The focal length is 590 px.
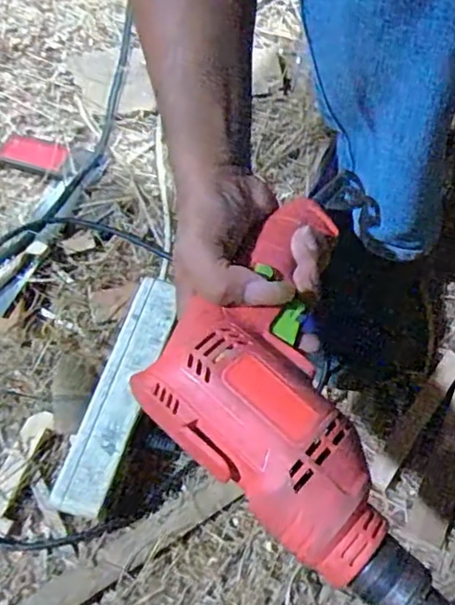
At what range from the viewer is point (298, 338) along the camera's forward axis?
348 millimetres

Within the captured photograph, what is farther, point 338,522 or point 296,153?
point 296,153

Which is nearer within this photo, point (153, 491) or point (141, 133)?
point (153, 491)

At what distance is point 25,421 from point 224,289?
28.5 centimetres

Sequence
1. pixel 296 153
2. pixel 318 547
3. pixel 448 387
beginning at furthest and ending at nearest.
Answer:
pixel 296 153 → pixel 448 387 → pixel 318 547

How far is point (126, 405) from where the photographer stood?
1.600ft

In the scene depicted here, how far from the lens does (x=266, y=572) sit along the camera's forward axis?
0.485 meters

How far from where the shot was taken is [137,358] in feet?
1.650

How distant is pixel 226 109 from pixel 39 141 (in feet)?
1.121

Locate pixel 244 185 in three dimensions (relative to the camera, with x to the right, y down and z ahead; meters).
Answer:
(0.012, -0.076, 0.380)

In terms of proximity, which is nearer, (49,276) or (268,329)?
(268,329)

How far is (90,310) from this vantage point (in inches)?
22.47

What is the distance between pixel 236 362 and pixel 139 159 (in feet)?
1.251

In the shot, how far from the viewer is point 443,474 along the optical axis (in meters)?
0.478

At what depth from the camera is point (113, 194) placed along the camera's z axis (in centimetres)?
61.1

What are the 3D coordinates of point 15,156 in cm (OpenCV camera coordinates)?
(-22.3, -15.6, 65.1)

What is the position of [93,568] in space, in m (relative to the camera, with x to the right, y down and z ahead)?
(-0.101, 0.204, 0.475)

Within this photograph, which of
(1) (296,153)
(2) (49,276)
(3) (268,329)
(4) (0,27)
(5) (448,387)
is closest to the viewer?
(3) (268,329)

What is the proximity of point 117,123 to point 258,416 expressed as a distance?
0.455m

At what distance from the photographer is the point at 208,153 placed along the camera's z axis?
36.9cm

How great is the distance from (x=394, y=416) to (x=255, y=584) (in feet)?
0.591

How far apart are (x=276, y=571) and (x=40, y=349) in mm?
279

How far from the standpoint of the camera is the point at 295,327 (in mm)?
351
